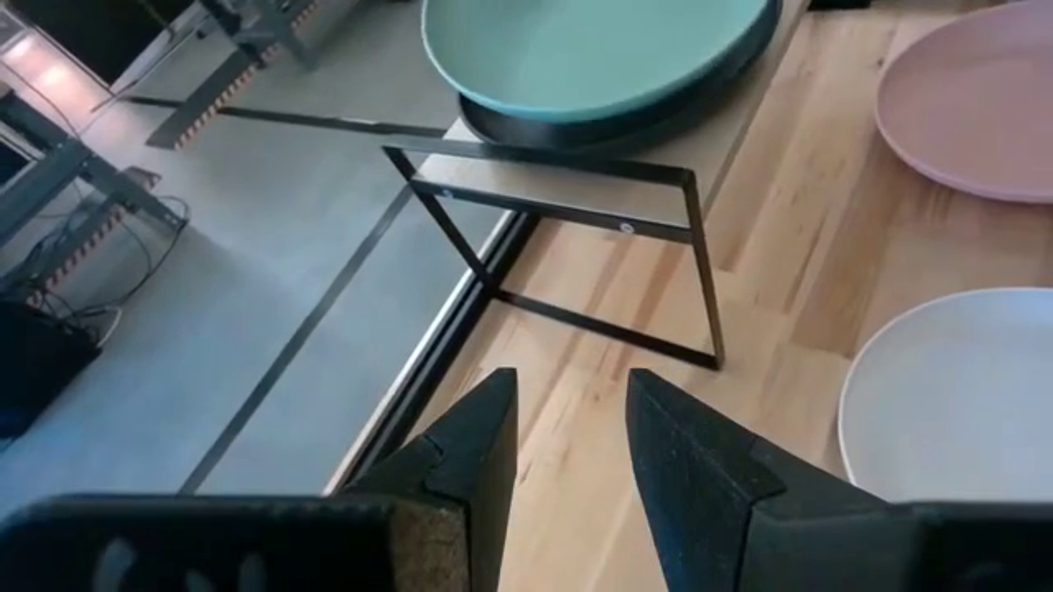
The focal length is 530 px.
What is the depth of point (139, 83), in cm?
396.4
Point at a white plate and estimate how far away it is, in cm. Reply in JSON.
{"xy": [945, 420], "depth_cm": 29.8}
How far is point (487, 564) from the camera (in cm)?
7.1
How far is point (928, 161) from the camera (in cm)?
39.1
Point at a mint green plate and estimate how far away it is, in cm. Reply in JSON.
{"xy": [553, 60], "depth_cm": 31.2}
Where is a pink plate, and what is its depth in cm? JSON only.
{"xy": [966, 84], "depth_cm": 41.7}
